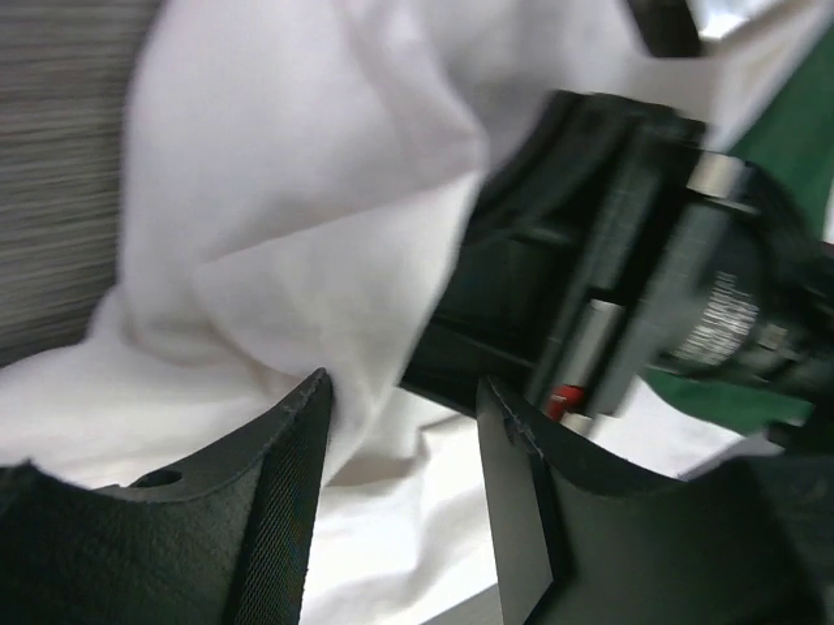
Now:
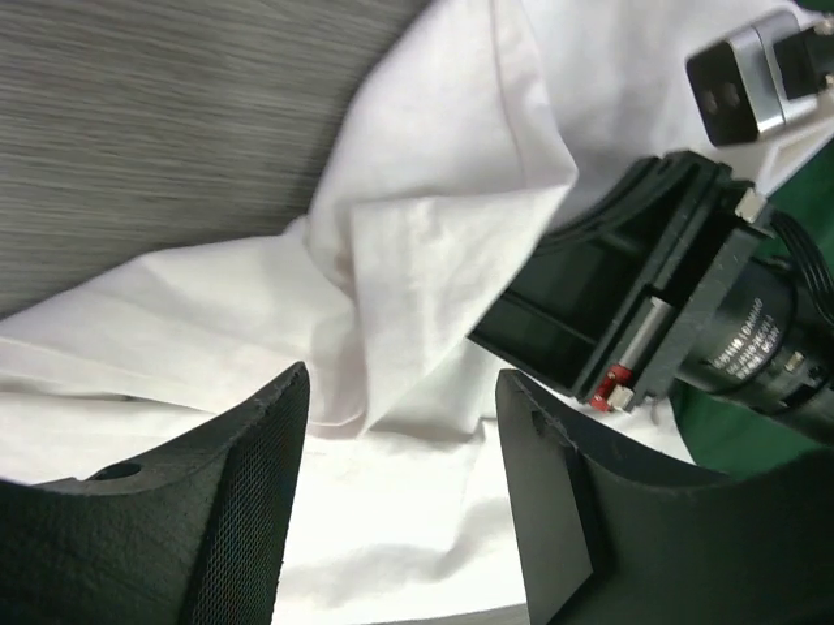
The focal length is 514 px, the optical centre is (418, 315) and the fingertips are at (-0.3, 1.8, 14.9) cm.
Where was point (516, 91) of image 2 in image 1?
[372, 27]
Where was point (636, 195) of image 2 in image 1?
[558, 168]
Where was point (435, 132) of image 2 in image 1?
[270, 111]
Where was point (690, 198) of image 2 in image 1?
[627, 166]
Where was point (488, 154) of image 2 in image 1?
[352, 128]
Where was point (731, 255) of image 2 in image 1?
[690, 239]
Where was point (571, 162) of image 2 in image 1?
[471, 121]
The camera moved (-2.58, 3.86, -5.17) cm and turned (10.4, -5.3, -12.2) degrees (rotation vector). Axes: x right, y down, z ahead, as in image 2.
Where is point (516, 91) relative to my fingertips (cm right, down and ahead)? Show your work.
Same point in image 1: (372, 27)
Lens distortion: small
With the camera's turn undone = (372, 27) rotated by (-10.4, 5.3, 12.2) degrees = (469, 141)
Parallax in y = 141 - 91 = 50 px
Pixels from centre = 141 - 315 = -174 px
Depth = (focal length * move down - pixels from centre * move ahead) / parallax = (514 * 3.86 - (-174) * (-5.17)) / 50 = (1984.04 - 899.58) / 50 = 1084.46 / 50 = 21.7 cm
Right of the camera = (x - centre x) * depth / focal length = (516 - 418) * 21.7 / 514 = 4.1 cm
Down from the camera = (y - centre y) * depth / focal length = (91 - 315) * 21.7 / 514 = -9.5 cm
Offset = (right, down, depth) - fingertips = (4.1, -9.5, 21.7) - (-0.3, 1.8, 14.9) = (4.4, -11.3, 6.8) cm
If I closed now, would that point be between the fingertips? no
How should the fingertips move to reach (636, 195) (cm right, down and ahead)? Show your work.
Same point in image 1: (558, 168)
Lens distortion: small
With the camera's turn undone = (558, 168) rotated by (-10.4, 5.3, 12.2) degrees = (624, 299)
Parallax in y = 299 - 195 = 104 px
Pixels from centre = 299 - 315 = -16 px
Depth = (focal length * move down - pixels from centre * move ahead) / parallax = (514 * 3.86 - (-16) * (-5.17)) / 104 = (1984.04 - 82.72) / 104 = 1901.32 / 104 = 18.3 cm
Right of the camera = (x - centre x) * depth / focal length = (636 - 418) * 18.3 / 514 = 7.8 cm
Down from the camera = (y - centre y) * depth / focal length = (195 - 315) * 18.3 / 514 = -4.3 cm
Offset = (right, down, depth) - fingertips = (7.8, -4.3, 18.3) - (-0.3, 1.8, 14.9) = (8.1, -6.1, 3.4) cm
If I closed now, would that point be between the fingertips? no
